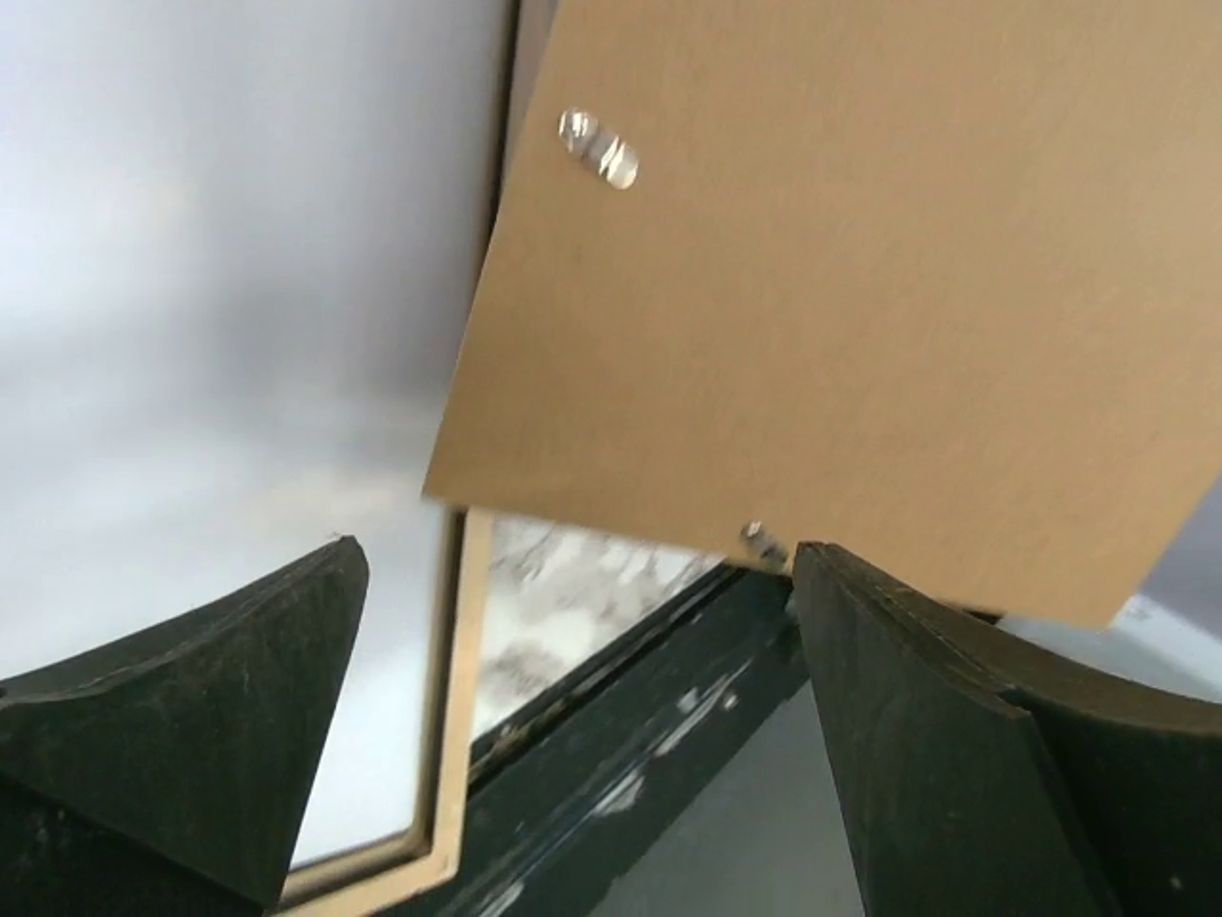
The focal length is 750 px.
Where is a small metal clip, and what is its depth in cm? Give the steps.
Pixel: (583, 138)
Opposite edges: (562, 118), (634, 177)
Apparent size = sqrt((634 - 562)^2 + (177 - 118)^2) = 93 px
Physical size: about 2.3 cm
Distance = focal length * physical size / apparent size = 750 * 2.3 / 93 = 18.5 cm
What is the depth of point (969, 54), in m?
0.198
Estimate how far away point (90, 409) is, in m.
0.232
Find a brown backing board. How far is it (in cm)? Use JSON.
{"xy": [892, 314], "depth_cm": 22.9}
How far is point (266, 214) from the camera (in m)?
0.265
